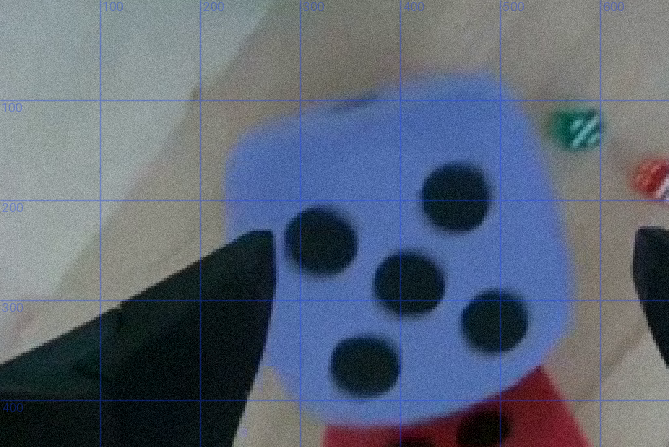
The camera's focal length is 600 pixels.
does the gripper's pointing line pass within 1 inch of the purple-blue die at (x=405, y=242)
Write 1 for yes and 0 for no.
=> 1
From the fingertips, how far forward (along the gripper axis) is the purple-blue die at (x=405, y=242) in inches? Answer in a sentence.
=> Moving straight along its axis, the tool tip reaches the level of the purple-blue die at (x=405, y=242) after 1.0 inches.
